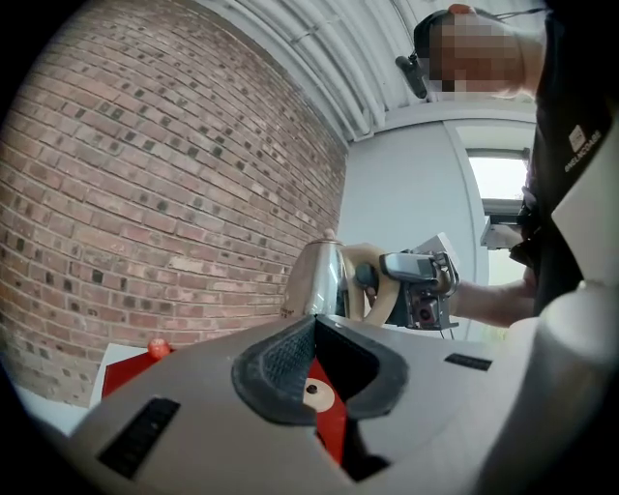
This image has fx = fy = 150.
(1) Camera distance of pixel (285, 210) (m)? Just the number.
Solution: 0.815
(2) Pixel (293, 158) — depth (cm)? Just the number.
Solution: 83.5
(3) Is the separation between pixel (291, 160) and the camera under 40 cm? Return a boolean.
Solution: False
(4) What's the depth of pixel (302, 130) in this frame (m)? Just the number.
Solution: 0.881
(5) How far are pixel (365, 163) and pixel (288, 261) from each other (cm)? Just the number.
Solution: 121.5
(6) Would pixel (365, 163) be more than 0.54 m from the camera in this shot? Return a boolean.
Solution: True
